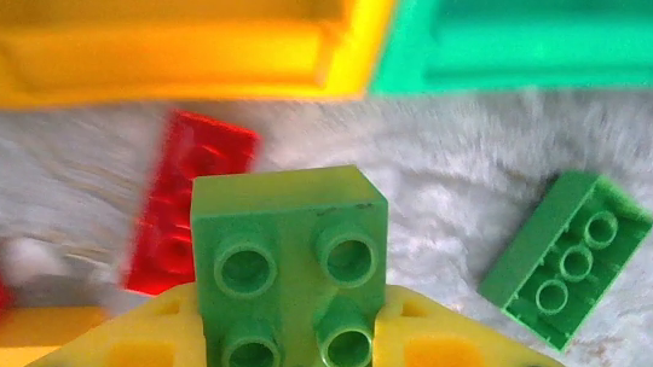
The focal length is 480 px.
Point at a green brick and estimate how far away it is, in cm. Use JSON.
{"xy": [292, 243], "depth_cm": 7.1}
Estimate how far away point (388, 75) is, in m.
0.146
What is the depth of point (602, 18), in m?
0.149
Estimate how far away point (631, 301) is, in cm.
20.7
